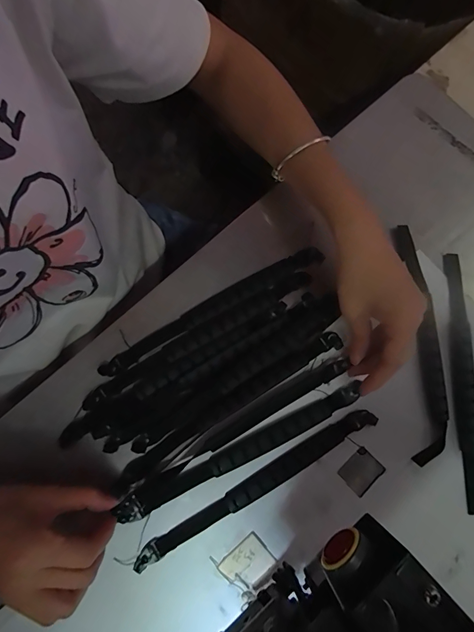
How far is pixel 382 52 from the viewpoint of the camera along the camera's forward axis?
1.426 ft

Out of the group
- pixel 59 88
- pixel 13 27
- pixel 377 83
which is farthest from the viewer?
pixel 377 83

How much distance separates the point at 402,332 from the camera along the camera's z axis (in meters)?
0.29

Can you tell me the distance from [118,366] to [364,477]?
0.24 meters

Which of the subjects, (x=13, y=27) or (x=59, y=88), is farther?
(x=59, y=88)

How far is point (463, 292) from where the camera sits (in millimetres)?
363

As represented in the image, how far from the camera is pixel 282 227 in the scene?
40.6 cm

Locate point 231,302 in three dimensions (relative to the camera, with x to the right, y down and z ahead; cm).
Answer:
(-0.5, -1.3, 35.2)

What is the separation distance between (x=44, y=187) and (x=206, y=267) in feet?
0.56

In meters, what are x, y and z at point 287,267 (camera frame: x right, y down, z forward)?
(0.048, -0.047, 0.358)

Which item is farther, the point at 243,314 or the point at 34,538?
the point at 243,314

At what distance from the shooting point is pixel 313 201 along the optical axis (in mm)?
313

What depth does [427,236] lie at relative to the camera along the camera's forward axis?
37.0 cm

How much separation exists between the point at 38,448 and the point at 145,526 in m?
0.12

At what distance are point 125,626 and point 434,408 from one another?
322 millimetres

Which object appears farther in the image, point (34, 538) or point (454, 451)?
point (454, 451)

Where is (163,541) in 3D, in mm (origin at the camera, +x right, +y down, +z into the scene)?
(-62, 190, 310)

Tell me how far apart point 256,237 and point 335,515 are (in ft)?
0.92

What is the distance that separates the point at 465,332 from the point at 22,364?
43.7 centimetres

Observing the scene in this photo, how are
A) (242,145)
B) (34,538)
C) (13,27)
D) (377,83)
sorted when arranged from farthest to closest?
(242,145), (377,83), (34,538), (13,27)

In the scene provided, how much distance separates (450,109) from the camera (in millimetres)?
403

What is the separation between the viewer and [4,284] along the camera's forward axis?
28.7cm

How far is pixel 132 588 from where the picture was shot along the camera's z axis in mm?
302
